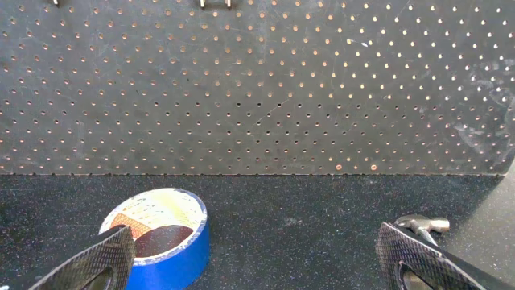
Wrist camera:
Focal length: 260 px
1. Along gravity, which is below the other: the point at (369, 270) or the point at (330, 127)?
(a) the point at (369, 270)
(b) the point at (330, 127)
a
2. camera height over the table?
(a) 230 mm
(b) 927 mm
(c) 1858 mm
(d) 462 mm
a
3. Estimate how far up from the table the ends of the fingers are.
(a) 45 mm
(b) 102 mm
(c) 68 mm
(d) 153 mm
d
